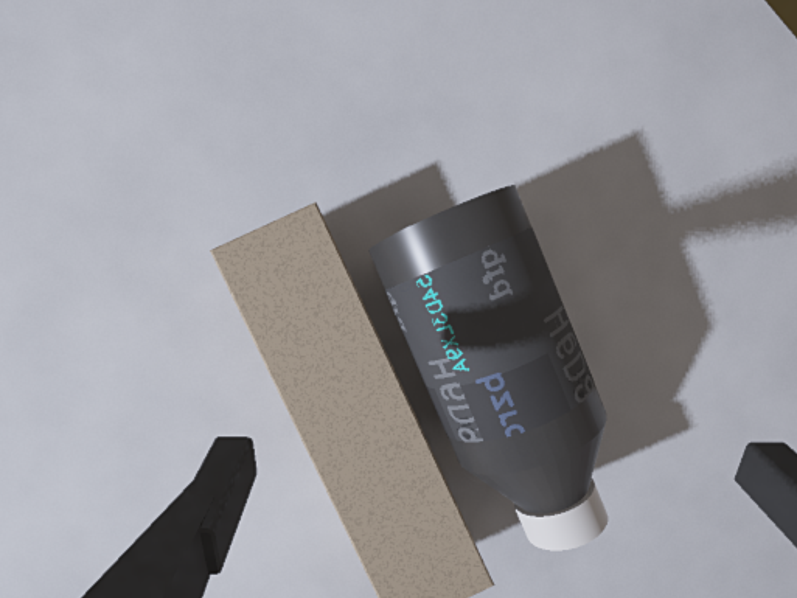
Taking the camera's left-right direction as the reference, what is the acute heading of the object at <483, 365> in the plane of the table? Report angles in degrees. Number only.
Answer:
67
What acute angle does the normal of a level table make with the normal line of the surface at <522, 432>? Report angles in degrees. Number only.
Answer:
16
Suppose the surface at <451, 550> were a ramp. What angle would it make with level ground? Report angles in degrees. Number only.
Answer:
0
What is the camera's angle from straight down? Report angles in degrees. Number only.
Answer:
5
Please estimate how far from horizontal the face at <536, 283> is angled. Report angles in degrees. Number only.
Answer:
35
